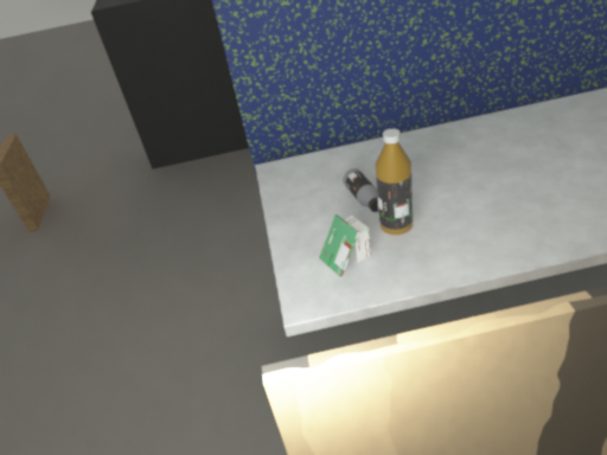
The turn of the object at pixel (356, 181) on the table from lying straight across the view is 69 degrees.
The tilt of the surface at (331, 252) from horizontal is 58 degrees.
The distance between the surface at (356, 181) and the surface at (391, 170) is 188 mm.
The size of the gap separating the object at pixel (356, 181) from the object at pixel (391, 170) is 13 mm.
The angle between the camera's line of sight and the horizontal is 39 degrees.
